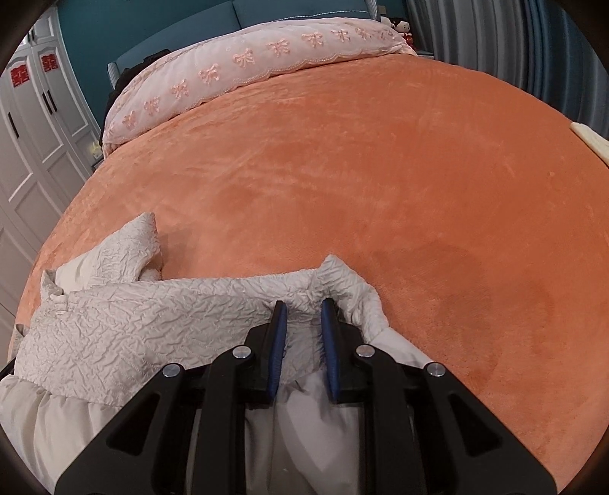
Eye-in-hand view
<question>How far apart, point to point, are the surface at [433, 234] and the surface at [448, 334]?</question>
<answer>Straight line: 2.8 inches.</answer>
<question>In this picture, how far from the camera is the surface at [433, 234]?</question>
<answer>About 5.6 inches.</answer>
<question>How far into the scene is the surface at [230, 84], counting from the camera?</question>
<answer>Its depth is about 29.5 inches.</answer>
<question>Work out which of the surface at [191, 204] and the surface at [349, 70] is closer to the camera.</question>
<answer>The nearer one is the surface at [191, 204].</answer>
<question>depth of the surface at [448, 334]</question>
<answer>About 3.9 inches.</answer>
